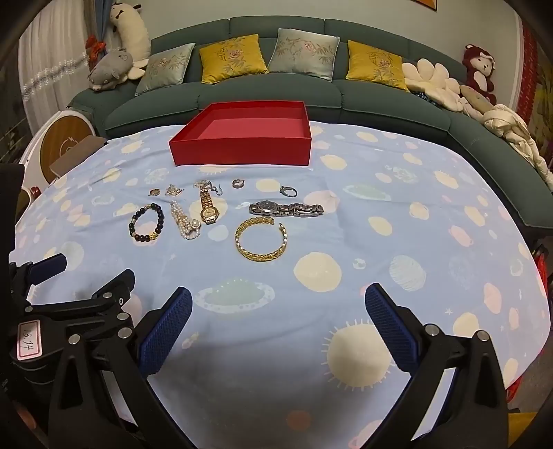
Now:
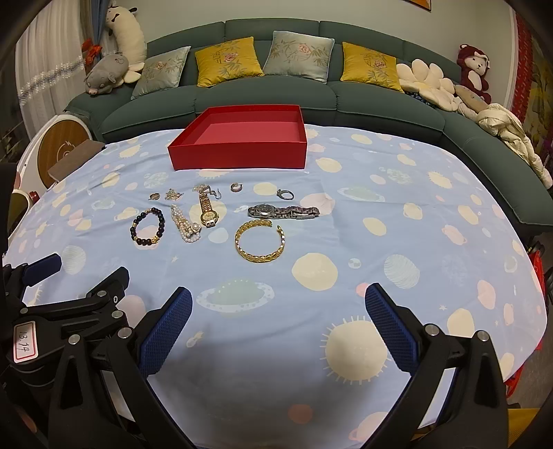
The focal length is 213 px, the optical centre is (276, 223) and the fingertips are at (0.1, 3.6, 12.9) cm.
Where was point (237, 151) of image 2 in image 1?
[240, 146]
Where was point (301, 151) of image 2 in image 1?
[305, 148]
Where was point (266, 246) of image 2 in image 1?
[267, 244]
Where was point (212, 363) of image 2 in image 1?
[209, 365]
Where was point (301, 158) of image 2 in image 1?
[305, 154]
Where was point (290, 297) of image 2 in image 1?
[291, 298]
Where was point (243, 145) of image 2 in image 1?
[245, 140]
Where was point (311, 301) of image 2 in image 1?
[314, 303]
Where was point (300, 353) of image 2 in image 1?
[301, 357]
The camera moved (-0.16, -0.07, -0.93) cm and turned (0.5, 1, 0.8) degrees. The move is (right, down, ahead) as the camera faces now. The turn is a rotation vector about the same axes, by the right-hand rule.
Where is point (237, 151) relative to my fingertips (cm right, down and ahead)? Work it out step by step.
Same point in image 1: (240, 146)
Lens distortion: small
With the camera's turn undone = (240, 146) rotated by (-0.5, -1, -0.8) degrees = (235, 148)
Disparity in y = 148 - 151 = -3 px, too small to triangulate
Depth by eye: about 32.5 cm
Right of the camera: about -6.2 cm
Down from the camera: about -11.7 cm
Offset = (right, down, depth) - fingertips = (-6.2, -11.7, 32.5) - (0.1, 3.6, 12.9) = (-6.3, -15.3, 19.6) cm
Between the fingers? no
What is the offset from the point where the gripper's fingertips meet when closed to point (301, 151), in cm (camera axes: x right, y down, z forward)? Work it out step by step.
Same point in image 1: (305, 148)
Lens distortion: small
With the camera's turn undone = (305, 148) rotated by (-0.5, -1, -0.8) degrees = (300, 150)
Disparity in x = 300 - 301 = -1 px, too small to triangulate
Depth by eye: about 32.2 cm
Right of the camera: about 3.9 cm
Down from the camera: about -11.5 cm
Offset = (right, down, depth) - fingertips = (3.9, -11.5, 32.2) - (0.1, 3.6, 12.9) = (3.8, -15.1, 19.3) cm
Between the fingers? no
